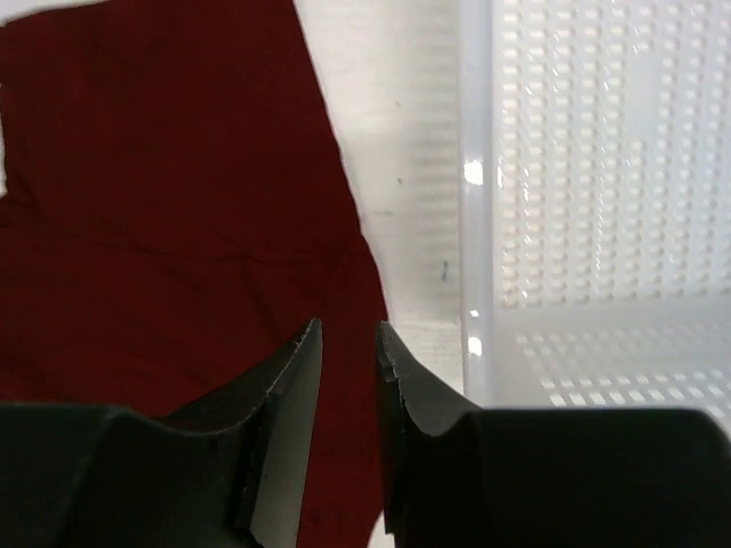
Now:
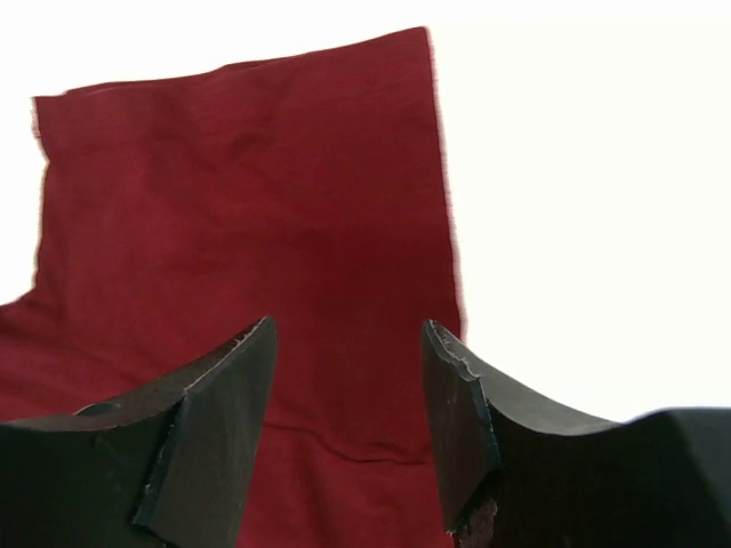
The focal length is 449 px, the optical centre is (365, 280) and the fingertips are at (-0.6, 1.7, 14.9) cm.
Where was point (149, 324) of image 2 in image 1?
[109, 201]
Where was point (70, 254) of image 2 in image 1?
[33, 158]
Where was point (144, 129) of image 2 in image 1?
[77, 44]
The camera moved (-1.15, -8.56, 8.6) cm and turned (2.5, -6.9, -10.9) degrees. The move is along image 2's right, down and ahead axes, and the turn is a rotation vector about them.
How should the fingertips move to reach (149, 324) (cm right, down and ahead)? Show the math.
In image 1: (109, 201)
Lens distortion: small
Without the rotation = (109, 201) rotated by (-2.5, 6.9, 10.9) degrees = (194, 186)
Parallax in y = 186 - 324 = -138 px
Pixels from centre = 186 - 280 = -94 px
Depth = (focal length * move down - pixels from centre * move ahead) / parallax = (449 * (-8.56) - (-94) * 8.6) / (-138) = (-3843.44 - (-808.4)) / (-138) = -3035.04 / (-138) = 22.0 cm
Right of the camera = (x - centre x) * depth / focal length = (149 - 365) * 22.0 / 449 = -10.6 cm
Down from the camera = (y - centre y) * depth / focal length = (324 - 280) * 22.0 / 449 = 2.2 cm
From the fingertips = (right, down, depth) - fingertips = (-10.6, 2.2, 22.0) - (-0.6, 1.7, 14.9) = (-10.0, 0.5, 7.1) cm
Between the fingers? no
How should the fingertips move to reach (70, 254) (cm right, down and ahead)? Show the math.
In image 1: (33, 158)
Lens distortion: small
Without the rotation = (33, 158) rotated by (-2.5, 6.9, 10.9) degrees = (137, 136)
Parallax in y = 136 - 254 = -118 px
Pixels from centre = 136 - 280 = -144 px
Depth = (focal length * move down - pixels from centre * move ahead) / parallax = (449 * (-8.56) - (-144) * 8.6) / (-118) = (-3843.44 - (-1238.4)) / (-118) = -2605.04 / (-118) = 22.1 cm
Right of the camera ≈ -14.8 cm
Down from the camera ≈ -1.3 cm
From the fingertips = (right, down, depth) - fingertips = (-14.8, -1.3, 22.1) - (-0.6, 1.7, 14.9) = (-14.2, -3.0, 7.2) cm
Between the fingers? no
